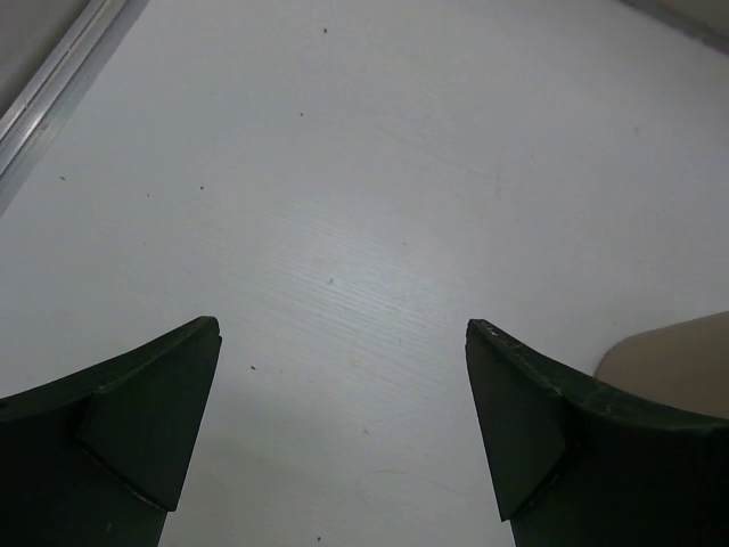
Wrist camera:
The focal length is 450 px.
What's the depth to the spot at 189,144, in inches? About 15.2 in
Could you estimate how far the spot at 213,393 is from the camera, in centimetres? About 33.9 cm
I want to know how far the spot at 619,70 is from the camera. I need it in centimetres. About 50.6 cm
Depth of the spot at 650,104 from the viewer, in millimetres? About 501 mm
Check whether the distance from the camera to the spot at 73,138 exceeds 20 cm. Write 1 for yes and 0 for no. 1
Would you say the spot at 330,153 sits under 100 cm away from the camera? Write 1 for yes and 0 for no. 1
